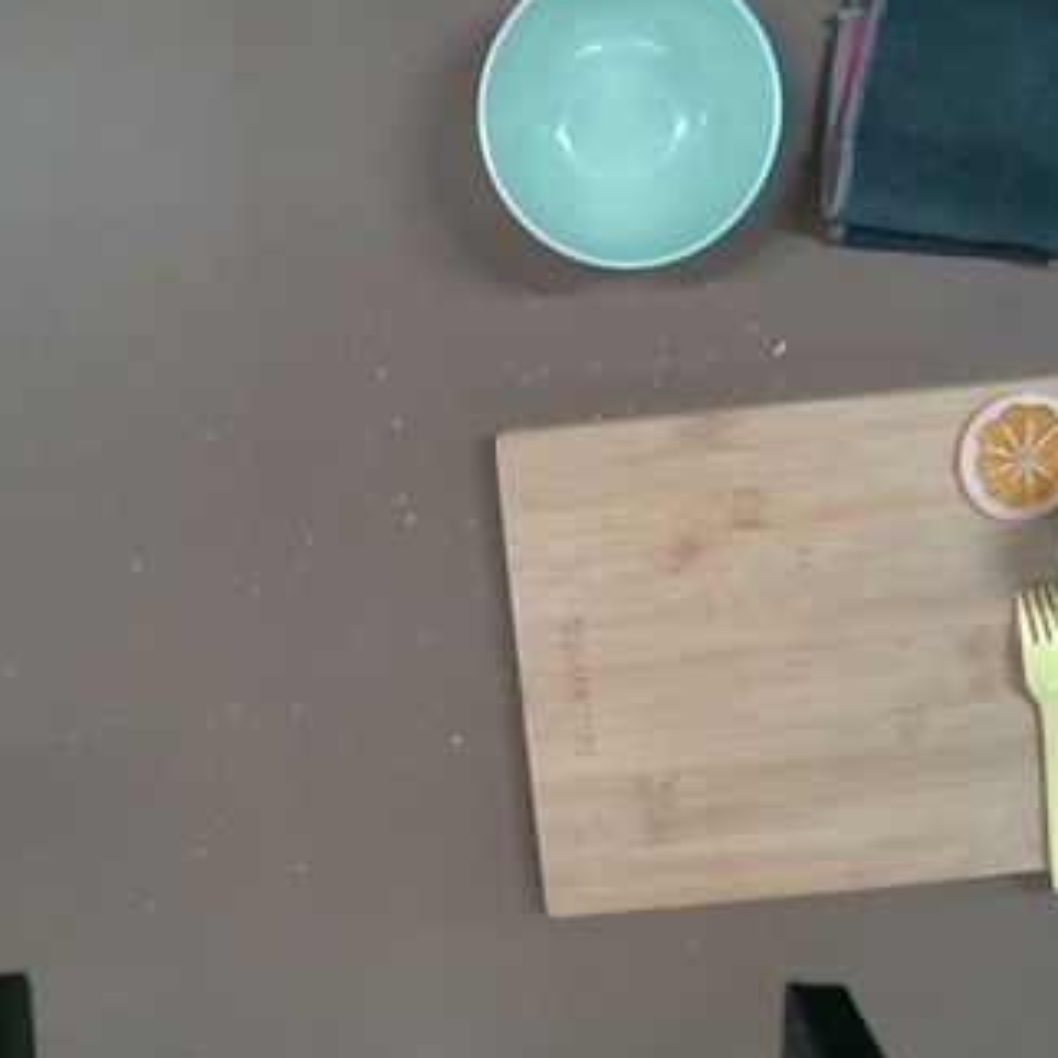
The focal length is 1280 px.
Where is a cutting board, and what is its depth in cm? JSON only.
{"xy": [763, 596], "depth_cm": 58.1}
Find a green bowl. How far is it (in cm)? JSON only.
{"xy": [632, 77], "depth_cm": 53.3}
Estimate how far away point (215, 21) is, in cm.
54.6
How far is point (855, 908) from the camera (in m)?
0.628
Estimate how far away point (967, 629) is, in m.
0.583
